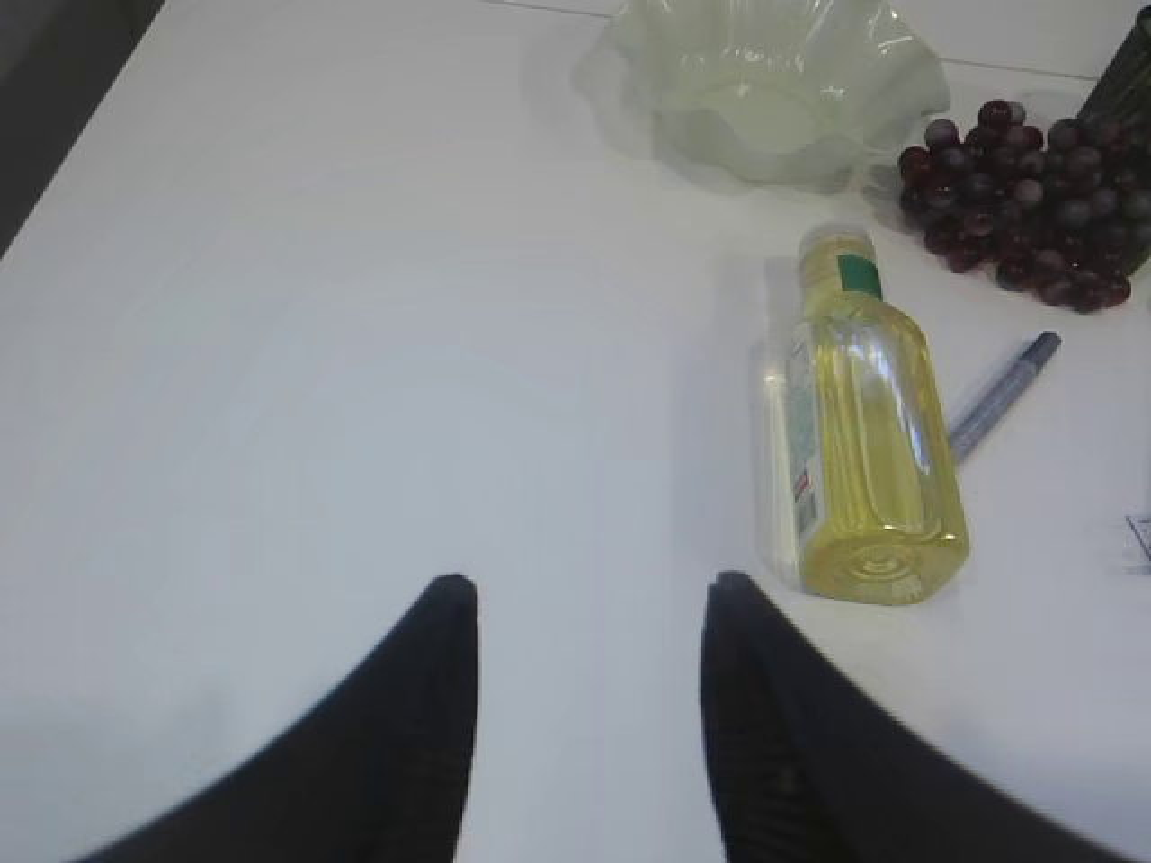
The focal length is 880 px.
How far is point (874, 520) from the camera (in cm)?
35.3
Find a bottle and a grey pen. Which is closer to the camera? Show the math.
Bottle: pixel (882, 529), depth ≈ 35.0 cm
Grey pen: pixel (964, 435), depth ≈ 45.0 cm
Comparison: 35.0 < 45.0
Answer: bottle
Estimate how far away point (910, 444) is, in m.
0.378
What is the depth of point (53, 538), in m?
0.370
